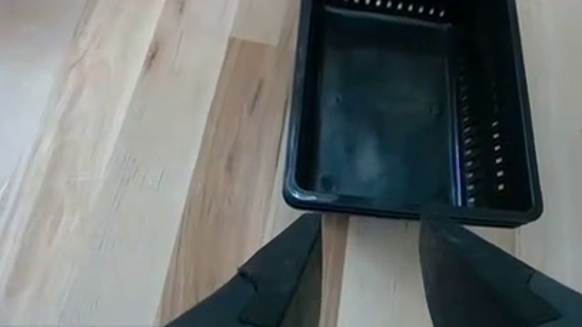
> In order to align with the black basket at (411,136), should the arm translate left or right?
right
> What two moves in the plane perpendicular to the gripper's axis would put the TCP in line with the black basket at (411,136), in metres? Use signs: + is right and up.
0.035, -0.029
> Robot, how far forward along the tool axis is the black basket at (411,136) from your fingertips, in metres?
0.169
